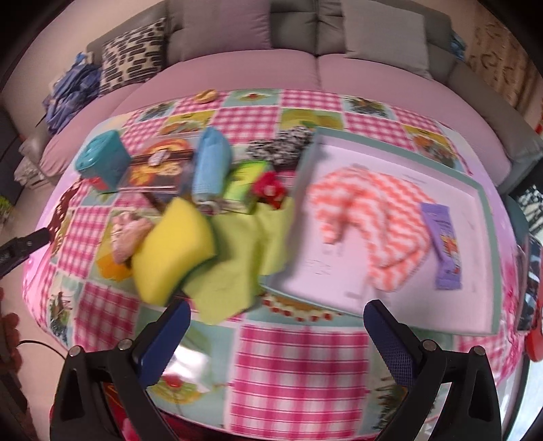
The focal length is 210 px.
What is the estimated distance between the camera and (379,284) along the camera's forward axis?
18.3cm

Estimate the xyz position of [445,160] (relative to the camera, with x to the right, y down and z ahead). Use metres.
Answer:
(0.313, -0.146, 0.268)

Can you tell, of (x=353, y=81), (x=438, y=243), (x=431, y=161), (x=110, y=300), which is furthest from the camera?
(x=353, y=81)

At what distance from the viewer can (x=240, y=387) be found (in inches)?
6.04

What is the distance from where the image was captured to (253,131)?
309 millimetres

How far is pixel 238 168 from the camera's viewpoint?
244 mm

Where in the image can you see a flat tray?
(481, 244)

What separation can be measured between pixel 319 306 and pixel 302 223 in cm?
9.1

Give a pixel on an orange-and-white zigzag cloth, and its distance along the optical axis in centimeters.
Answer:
[373,221], 18.0 centimeters

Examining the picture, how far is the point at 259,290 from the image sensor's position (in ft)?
0.630

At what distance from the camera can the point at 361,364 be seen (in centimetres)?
15.8

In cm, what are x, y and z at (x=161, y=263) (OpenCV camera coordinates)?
(-10.4, 2.2, 17.0)

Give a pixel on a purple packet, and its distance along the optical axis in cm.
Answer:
(445, 251), 16.4 cm

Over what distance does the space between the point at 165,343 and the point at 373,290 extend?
0.611 feet

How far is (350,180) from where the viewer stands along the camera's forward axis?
0.195 m

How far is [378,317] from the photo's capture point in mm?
87

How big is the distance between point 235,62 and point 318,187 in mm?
663

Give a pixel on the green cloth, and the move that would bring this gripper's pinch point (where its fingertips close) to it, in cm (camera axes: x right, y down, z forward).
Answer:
[234,265], offset (-3.9, -1.3, 6.0)

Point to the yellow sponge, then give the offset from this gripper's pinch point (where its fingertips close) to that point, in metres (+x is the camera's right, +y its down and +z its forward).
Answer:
(173, 251), offset (-0.091, -0.026, 0.039)

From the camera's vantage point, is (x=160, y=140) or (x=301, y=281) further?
(x=160, y=140)

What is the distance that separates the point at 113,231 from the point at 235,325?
0.652 ft

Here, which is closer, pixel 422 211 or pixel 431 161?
pixel 422 211
